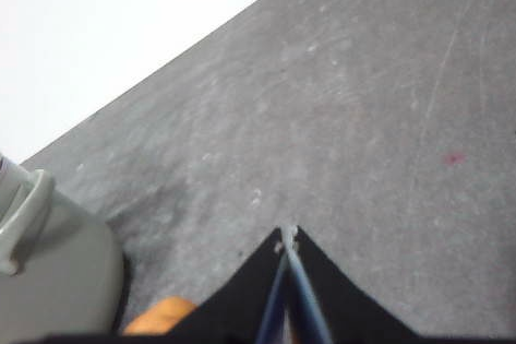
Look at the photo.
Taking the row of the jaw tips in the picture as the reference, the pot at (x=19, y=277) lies below it.
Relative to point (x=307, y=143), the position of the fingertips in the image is lower.
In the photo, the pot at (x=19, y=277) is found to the left of the gripper.
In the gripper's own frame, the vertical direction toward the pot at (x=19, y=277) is down.
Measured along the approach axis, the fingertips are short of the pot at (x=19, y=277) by 14.1 centimeters.
